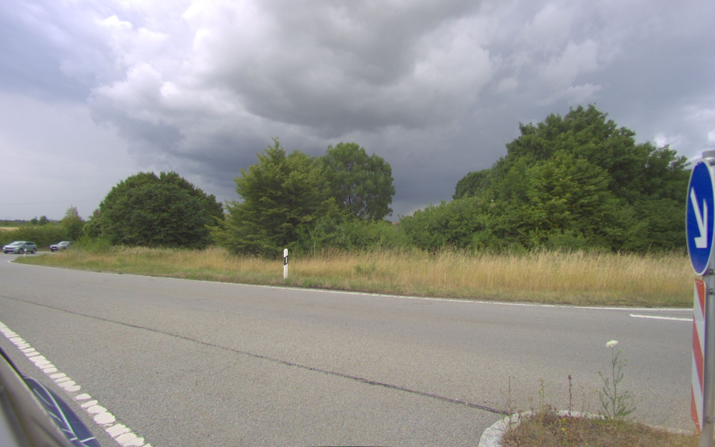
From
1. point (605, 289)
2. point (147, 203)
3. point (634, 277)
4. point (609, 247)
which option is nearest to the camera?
point (605, 289)

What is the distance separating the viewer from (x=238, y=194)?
2094cm

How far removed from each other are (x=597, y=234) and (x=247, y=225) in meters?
19.7

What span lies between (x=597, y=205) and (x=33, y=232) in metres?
77.0

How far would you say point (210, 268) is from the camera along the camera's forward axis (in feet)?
50.6

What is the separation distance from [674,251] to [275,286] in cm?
2266

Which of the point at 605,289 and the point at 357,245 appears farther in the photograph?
the point at 357,245

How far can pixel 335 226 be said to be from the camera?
2225 centimetres

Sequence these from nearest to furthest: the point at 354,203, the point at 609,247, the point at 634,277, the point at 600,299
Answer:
the point at 600,299
the point at 634,277
the point at 609,247
the point at 354,203

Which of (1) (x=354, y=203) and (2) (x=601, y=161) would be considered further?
(1) (x=354, y=203)

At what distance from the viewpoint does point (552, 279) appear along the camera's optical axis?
1086 cm

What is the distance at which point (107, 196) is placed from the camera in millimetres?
40121

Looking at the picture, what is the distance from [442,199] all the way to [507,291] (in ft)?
43.8

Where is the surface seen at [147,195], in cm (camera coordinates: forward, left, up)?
(3233, 1779, 227)

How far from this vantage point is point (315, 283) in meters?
10.5

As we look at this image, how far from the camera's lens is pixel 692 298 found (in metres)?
8.75

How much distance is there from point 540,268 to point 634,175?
655 inches

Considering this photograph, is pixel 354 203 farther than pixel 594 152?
Yes

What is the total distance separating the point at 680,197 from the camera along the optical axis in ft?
75.0

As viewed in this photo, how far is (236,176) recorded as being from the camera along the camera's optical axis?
22.2 metres

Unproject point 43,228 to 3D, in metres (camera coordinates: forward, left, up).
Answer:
(64.45, 53.58, -1.07)

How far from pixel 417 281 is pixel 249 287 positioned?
16.8ft

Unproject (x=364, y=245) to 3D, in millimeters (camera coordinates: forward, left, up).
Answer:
(20100, -646, -1208)
